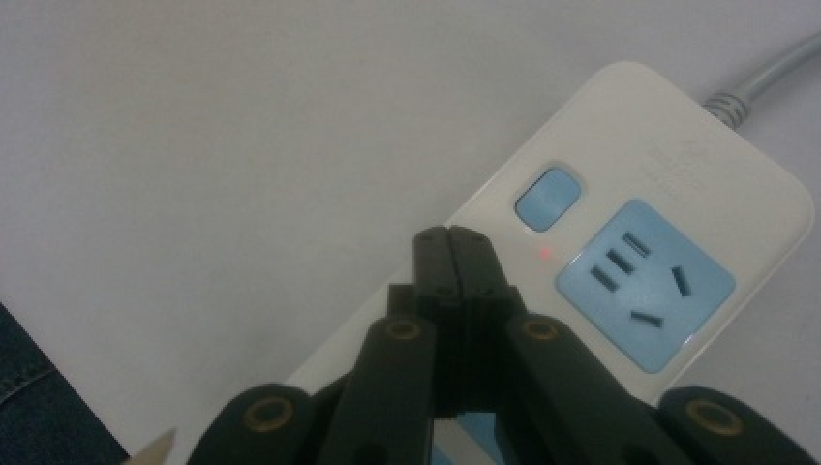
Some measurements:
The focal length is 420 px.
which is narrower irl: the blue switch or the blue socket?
blue switch
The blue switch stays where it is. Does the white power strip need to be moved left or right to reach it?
left
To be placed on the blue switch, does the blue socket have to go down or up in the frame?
up
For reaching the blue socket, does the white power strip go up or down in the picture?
down
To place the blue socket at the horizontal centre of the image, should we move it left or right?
left
